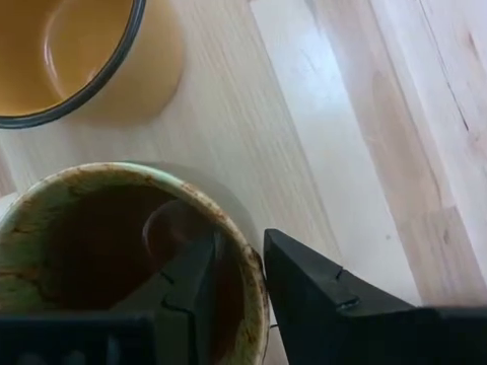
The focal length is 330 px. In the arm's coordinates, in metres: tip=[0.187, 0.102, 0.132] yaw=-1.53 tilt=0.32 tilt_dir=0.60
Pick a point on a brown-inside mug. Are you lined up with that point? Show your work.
Brown-inside mug: at (10, 60)
Going straight down, the gripper lands at: (238, 239)
Error right in the image ≈ -0.135 m
Error up in the image ≈ 0.082 m
Image right, in the arm's axes = (cos(yaw), sin(yaw)) = (cos(-1.53), sin(-1.53)) = (0.041, -0.999)
Image up, in the arm's axes = (-sin(yaw), cos(yaw)) = (0.999, 0.041)
Move = error right × image right + error up × image up = -0.135 × (0.041, -0.999) + 0.082 × (0.999, 0.041) = (0.076, 0.138) m
Target = tip + move = (0.187, 0.102) + (0.076, 0.138) = (0.263, 0.240) m
Distance to move = √(0.076² + 0.138²) = 0.158 m
Lined up (within 0.02 m)? 0.158 ≥ 0.02, so no
